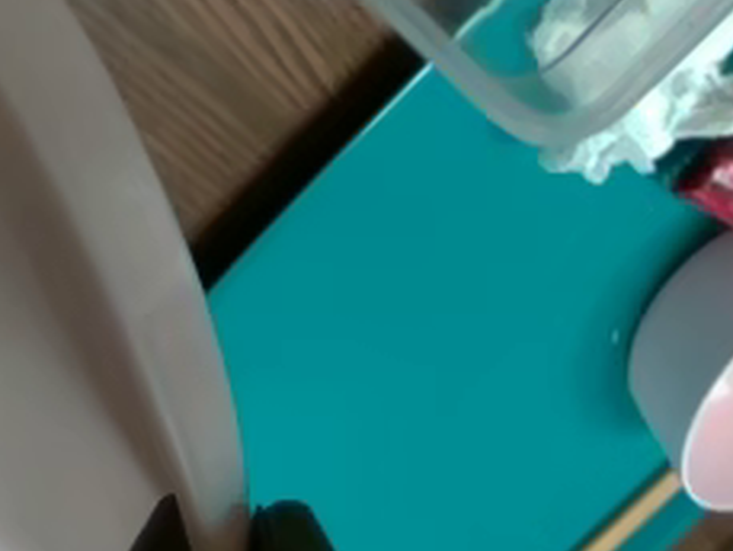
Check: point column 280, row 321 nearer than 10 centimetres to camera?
No.

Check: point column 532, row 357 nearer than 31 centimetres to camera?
No.

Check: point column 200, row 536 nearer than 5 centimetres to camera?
No.

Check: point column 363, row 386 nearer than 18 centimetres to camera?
No.

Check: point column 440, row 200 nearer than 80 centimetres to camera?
Yes.

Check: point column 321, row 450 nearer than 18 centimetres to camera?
No.

